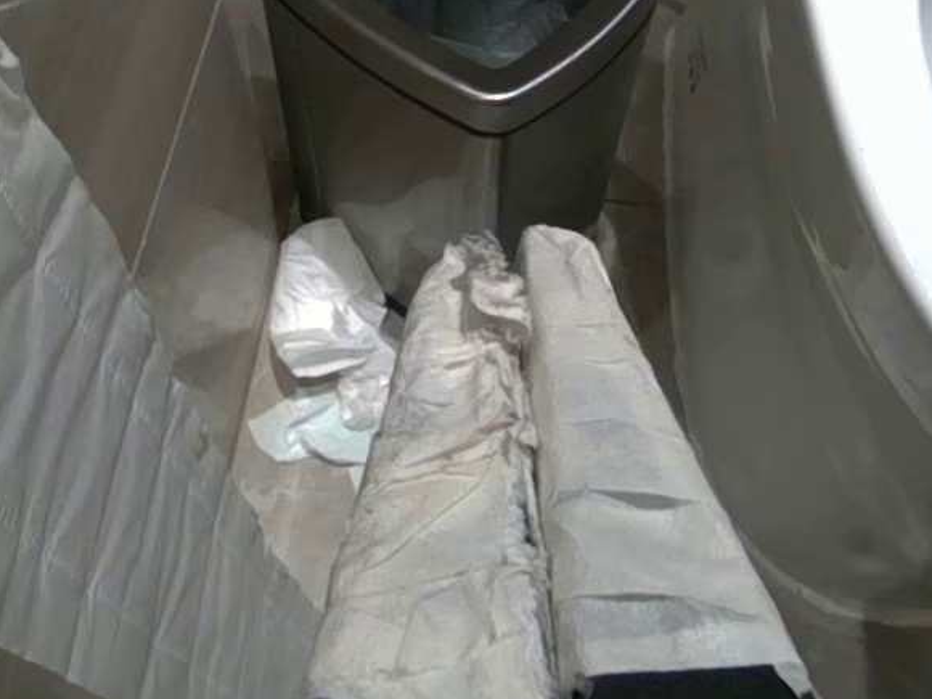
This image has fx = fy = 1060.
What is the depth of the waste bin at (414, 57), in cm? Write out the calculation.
Physical span: about 24.4 cm
Edges: (279, 82), (649, 14)
Span in pixels = sqrt((649 - 279)^2 + (82 - 14)^2) = 376 px
Depth = focal length * physical span / span in pixels = 1060 * 24.4 / 376 = 68.8 cm
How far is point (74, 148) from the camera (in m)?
0.465
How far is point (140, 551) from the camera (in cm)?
31.4
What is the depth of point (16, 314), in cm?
22.3
